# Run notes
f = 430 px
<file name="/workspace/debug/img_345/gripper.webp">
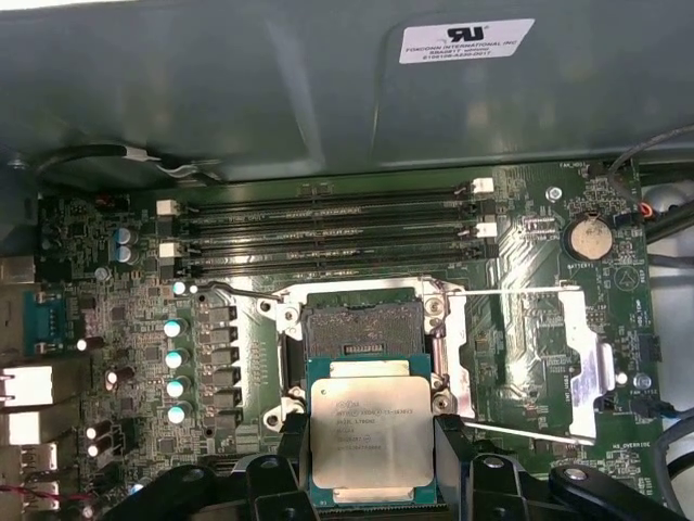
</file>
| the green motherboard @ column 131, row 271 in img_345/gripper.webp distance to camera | 21.5 centimetres |
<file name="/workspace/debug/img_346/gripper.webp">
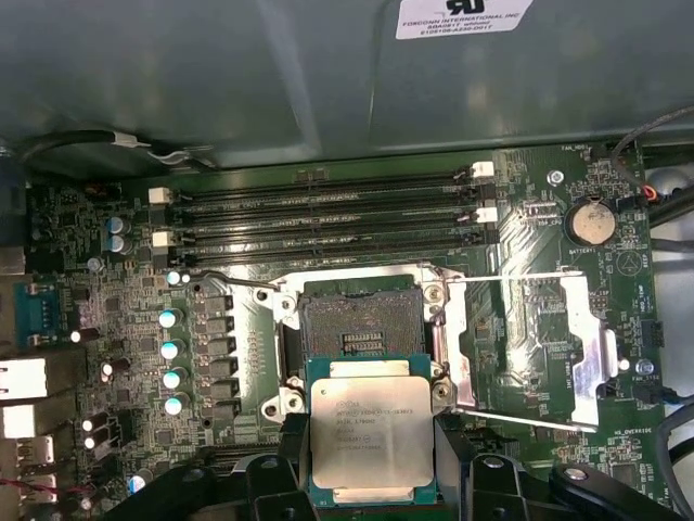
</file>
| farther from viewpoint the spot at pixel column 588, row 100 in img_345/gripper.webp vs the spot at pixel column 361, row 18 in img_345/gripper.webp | the spot at pixel column 588, row 100 in img_345/gripper.webp |
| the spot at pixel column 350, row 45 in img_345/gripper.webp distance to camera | 10.4 centimetres |
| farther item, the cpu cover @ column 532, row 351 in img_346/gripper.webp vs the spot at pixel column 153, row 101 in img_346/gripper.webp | the cpu cover @ column 532, row 351 in img_346/gripper.webp |
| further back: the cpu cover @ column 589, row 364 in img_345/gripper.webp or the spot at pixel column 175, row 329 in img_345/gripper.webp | the spot at pixel column 175, row 329 in img_345/gripper.webp |
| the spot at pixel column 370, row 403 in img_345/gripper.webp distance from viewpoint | 15.5 centimetres |
